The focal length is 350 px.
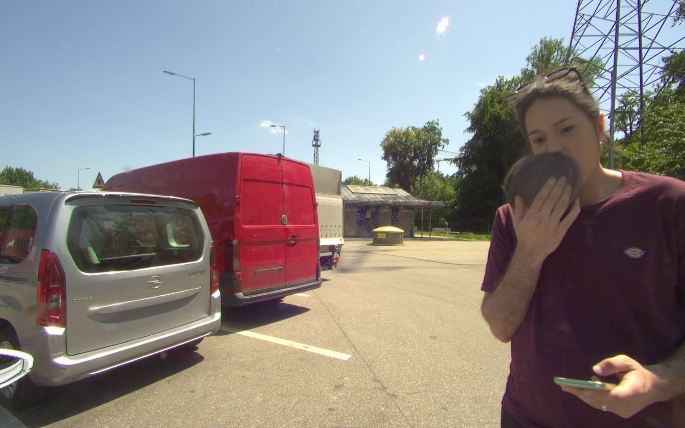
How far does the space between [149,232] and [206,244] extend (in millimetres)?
690

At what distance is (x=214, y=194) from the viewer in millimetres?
5173

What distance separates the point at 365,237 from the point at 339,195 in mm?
18622

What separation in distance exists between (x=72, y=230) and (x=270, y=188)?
282cm

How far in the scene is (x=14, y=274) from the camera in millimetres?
2840

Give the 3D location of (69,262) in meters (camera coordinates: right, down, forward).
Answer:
(-2.18, 0.32, 2.79)

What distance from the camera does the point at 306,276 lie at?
5.90 meters

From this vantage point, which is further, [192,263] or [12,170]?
[12,170]

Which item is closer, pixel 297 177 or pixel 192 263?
pixel 192 263

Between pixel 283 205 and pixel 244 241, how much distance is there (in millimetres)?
894

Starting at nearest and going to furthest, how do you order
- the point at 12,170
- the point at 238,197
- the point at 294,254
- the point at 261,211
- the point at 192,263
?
the point at 192,263, the point at 238,197, the point at 261,211, the point at 294,254, the point at 12,170

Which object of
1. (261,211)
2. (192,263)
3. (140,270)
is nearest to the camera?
(140,270)

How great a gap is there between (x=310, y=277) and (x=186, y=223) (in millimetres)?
2629

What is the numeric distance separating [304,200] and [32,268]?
12.4ft

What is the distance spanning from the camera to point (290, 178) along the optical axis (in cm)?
568

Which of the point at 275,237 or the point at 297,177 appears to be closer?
the point at 275,237

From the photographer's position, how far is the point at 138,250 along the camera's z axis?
333 cm

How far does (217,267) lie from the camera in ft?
13.5

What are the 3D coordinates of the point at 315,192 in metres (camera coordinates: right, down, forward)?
(-0.49, -0.49, 6.34)

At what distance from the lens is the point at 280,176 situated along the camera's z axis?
5.54 m

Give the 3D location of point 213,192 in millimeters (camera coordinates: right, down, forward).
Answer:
(-1904, -393, 5173)

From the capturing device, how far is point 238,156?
198 inches

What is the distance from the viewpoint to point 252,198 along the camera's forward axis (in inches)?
200
